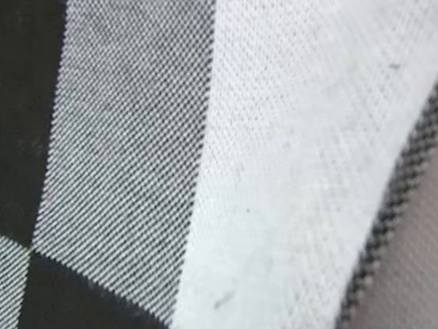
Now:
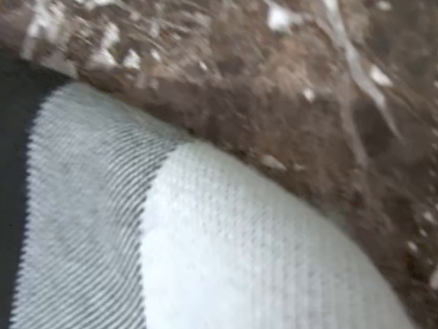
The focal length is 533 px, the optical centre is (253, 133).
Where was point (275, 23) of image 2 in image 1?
out of view
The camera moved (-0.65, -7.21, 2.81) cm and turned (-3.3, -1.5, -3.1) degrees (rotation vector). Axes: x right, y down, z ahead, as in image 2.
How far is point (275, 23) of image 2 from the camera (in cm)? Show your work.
Same point in image 1: out of view, so can't triangulate
Estimated depth: about 15.6 cm
